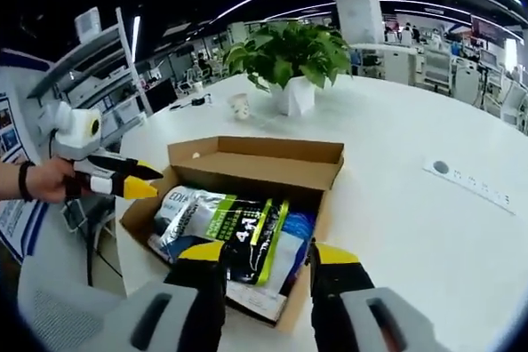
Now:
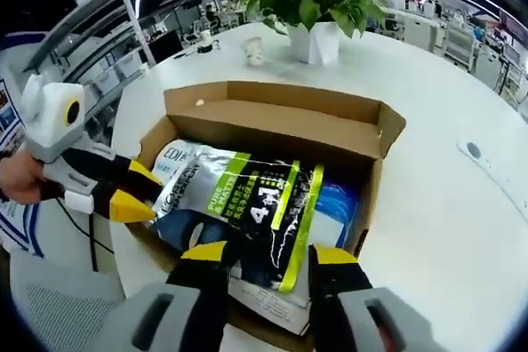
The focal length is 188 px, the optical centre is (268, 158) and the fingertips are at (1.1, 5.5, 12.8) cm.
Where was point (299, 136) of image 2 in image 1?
[269, 180]
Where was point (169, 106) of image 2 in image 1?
[172, 157]
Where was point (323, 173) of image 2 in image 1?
[288, 206]
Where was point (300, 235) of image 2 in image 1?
[271, 248]
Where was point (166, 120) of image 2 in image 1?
[170, 169]
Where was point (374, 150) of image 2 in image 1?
[325, 184]
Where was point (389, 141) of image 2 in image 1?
[334, 176]
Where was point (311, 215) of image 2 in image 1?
[278, 235]
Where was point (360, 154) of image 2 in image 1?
[314, 188]
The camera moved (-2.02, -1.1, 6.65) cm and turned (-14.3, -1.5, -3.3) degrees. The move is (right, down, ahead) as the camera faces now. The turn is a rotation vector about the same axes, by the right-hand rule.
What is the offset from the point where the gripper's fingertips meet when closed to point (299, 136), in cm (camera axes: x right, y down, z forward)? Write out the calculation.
Match in image 1: (269, 180)
Lens distortion: small
With the camera's turn undone = (269, 180) rotated by (14.3, 1.5, 3.3) degrees = (274, 133)
Shift in x = 274 - 299 = -25 px
Pixels from centre = 274 - 268 = 6 px
Depth = (focal length * move right - pixels from centre * move ahead) / shift = (188 * (-2.02) - 6 * 6.65) / (-25) = (-379.76 - 39.9) / (-25) = -419.66 / (-25) = 16.8 cm
Right of the camera = (x - centre x) * depth / focal length = (299 - 268) * 16.8 / 188 = 2.8 cm
Down from the camera = (y - centre y) * depth / focal length = (136 - 158) * 16.8 / 188 = -2.0 cm
From the fingertips = (right, down, depth) - fingertips = (2.8, -2.0, 16.8) - (1.1, 5.5, 12.8) = (1.7, -7.5, 4.0) cm
If I closed now, would that point be between the fingertips? no
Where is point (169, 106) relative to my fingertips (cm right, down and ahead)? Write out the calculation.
Match in image 1: (172, 157)
Lens distortion: too large to triangulate
Depth by eye: about 25.8 cm
Right of the camera: about -15.6 cm
Down from the camera: about -8.2 cm
From the fingertips = (right, down, depth) - fingertips = (-15.6, -8.2, 25.8) - (1.1, 5.5, 12.8) = (-16.7, -13.7, 13.0) cm
If I closed now, would that point be between the fingertips? no
